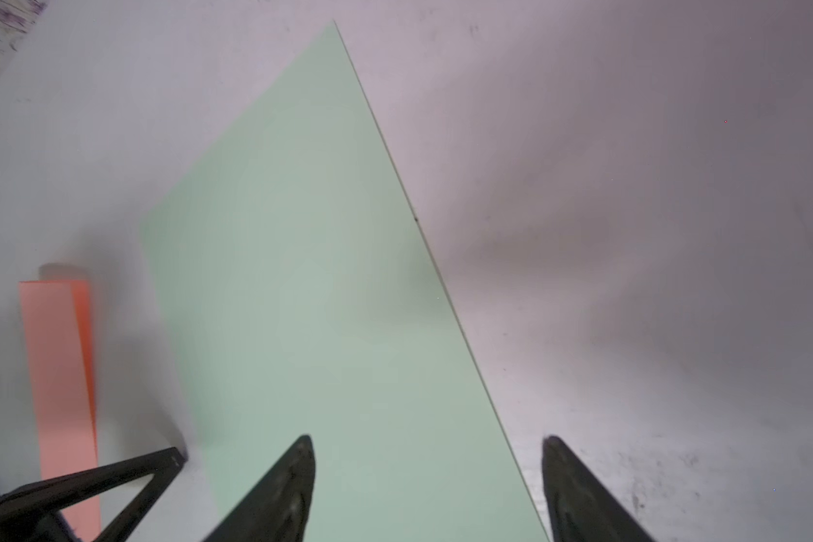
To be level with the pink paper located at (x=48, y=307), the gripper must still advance 7.4 inches.
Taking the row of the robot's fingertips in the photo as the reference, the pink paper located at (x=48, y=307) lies above it.
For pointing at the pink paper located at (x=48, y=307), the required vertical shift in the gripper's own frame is down.
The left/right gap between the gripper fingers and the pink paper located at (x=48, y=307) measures 13.7 inches to the left.
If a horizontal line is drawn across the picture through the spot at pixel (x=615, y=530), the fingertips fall above it.
